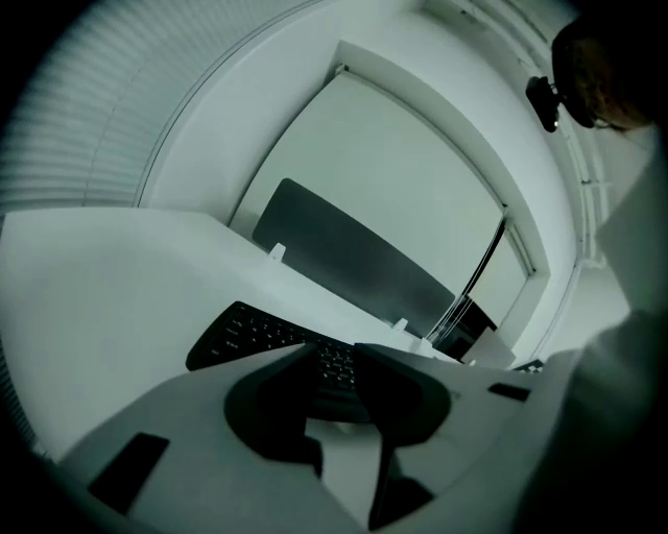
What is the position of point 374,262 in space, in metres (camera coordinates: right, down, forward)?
(0.134, -0.014, 0.514)

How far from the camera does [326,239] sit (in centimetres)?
49.6

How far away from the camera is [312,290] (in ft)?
1.549

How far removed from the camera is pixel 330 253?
0.508 meters

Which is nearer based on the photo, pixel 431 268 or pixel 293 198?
pixel 293 198

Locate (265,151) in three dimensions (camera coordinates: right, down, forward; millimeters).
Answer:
(-324, -546, 616)

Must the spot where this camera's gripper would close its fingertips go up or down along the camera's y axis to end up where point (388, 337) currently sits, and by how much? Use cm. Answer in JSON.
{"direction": "down", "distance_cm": 17.8}

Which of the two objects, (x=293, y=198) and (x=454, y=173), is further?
(x=454, y=173)

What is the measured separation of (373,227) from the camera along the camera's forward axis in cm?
67.6

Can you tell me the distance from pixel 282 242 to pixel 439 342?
1126 mm

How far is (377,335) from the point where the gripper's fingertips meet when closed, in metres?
0.386

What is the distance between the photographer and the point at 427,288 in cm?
53.8

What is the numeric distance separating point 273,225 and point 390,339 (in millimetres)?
527

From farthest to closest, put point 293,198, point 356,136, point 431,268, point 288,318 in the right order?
point 431,268, point 356,136, point 293,198, point 288,318

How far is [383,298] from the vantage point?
0.548 m

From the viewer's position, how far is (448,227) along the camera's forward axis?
27.15 inches

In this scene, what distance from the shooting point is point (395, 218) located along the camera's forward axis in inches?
26.41

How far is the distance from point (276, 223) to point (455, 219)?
2.781ft

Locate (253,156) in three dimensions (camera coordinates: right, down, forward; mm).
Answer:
(-357, -485, 569)

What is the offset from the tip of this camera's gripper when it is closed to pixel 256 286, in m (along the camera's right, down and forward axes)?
(-0.176, -0.010, 0.210)

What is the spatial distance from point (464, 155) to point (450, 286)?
74.0cm

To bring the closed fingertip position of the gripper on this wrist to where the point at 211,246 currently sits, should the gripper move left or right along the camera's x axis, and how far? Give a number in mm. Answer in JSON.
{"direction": "left", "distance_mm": 312}

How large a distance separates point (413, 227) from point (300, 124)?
2.331ft

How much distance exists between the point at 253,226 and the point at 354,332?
60.4cm

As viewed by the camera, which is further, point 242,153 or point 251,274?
point 242,153

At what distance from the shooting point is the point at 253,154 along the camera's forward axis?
55.9cm

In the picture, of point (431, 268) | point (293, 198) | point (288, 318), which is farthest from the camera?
point (431, 268)
